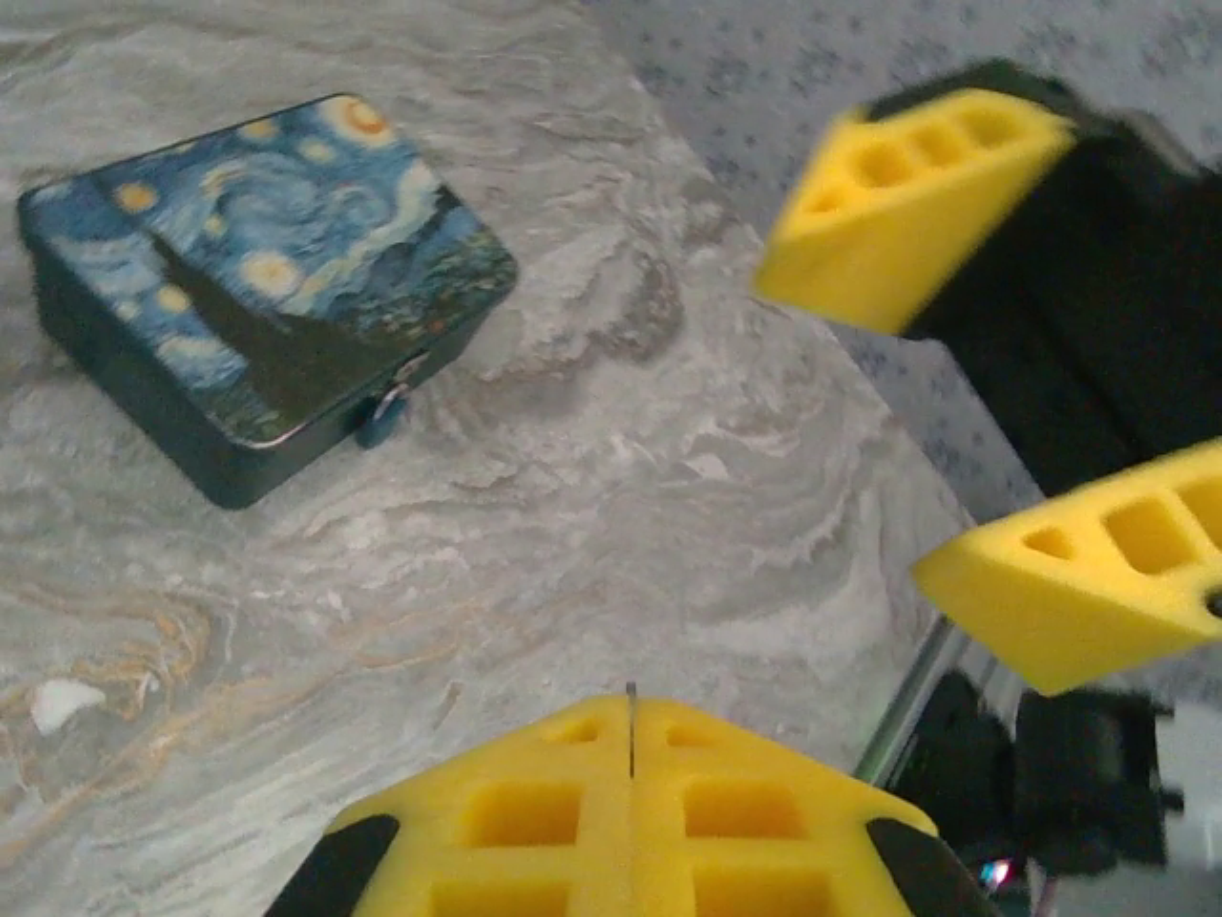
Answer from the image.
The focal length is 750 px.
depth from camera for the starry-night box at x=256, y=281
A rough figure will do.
About 30 cm.

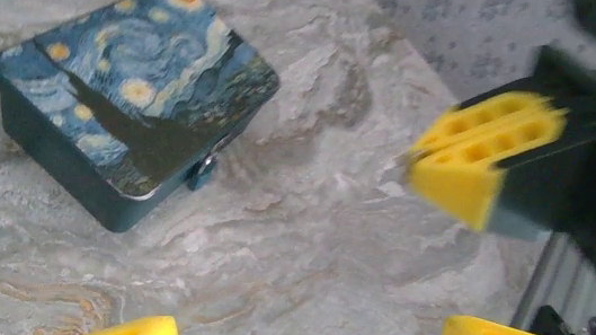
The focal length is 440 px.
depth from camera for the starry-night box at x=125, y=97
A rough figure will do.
About 30 cm.

